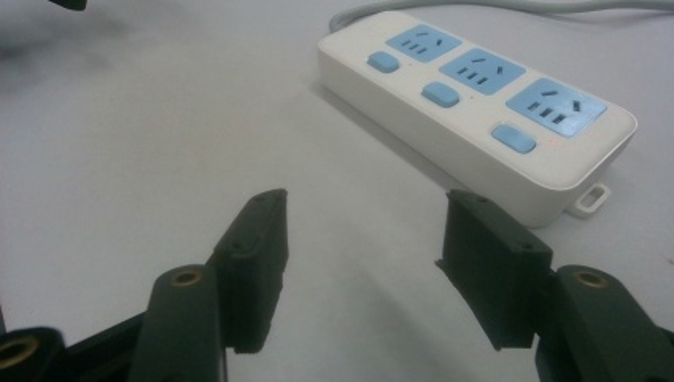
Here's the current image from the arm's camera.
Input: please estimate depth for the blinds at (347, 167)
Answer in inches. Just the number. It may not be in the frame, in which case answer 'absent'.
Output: absent
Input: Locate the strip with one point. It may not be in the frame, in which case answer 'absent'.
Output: (477, 102)
